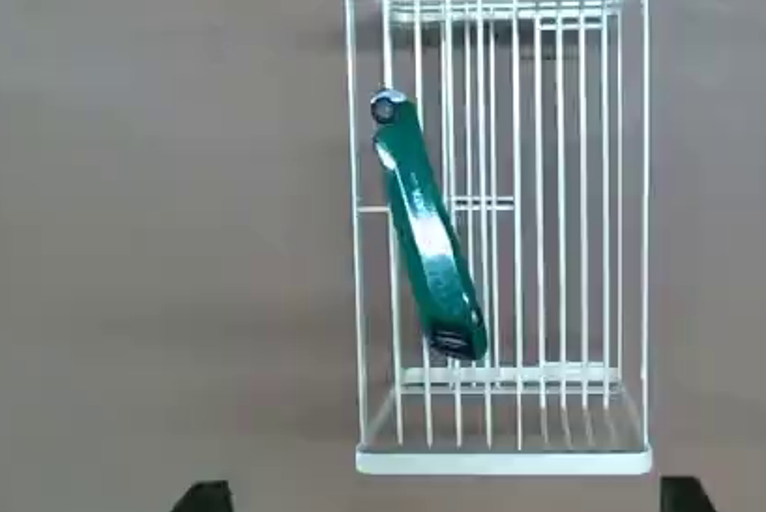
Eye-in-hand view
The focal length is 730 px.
Operator: Does the slim dark-green utility knife measure less than 0.014 meters from side to side?
Robot: nope
